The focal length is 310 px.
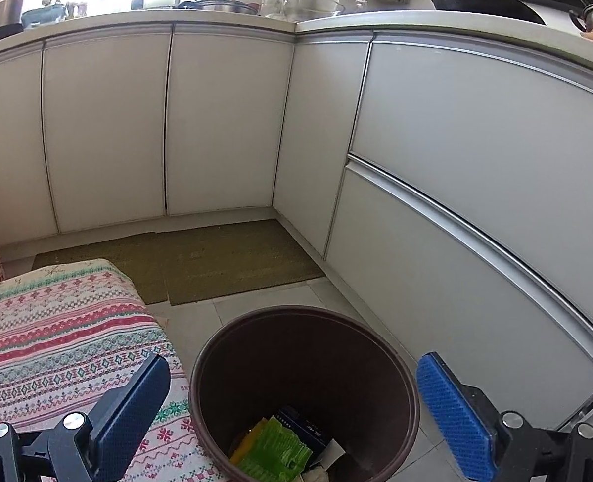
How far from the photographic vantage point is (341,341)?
0.41 meters

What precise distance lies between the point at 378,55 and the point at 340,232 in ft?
1.55

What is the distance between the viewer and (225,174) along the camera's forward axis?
1.04 metres

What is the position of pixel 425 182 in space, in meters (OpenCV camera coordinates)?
(0.248, -0.118, 0.549)

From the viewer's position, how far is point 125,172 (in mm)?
861

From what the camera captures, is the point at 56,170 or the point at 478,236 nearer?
the point at 478,236

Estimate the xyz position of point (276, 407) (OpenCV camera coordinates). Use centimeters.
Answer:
(-3.6, 30.1, 49.6)

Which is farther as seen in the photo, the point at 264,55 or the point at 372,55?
the point at 264,55

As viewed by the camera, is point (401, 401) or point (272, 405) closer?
point (401, 401)

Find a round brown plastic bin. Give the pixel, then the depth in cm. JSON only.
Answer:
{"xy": [394, 395], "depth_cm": 33.5}

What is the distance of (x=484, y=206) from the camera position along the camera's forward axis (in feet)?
1.43

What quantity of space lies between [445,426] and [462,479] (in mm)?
627

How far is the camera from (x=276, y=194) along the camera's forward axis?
1.16 meters

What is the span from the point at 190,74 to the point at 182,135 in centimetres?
20.1

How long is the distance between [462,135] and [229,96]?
2.388ft

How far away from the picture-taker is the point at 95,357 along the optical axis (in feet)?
1.00

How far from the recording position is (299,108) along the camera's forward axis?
0.93m

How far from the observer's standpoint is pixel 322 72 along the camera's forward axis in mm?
789
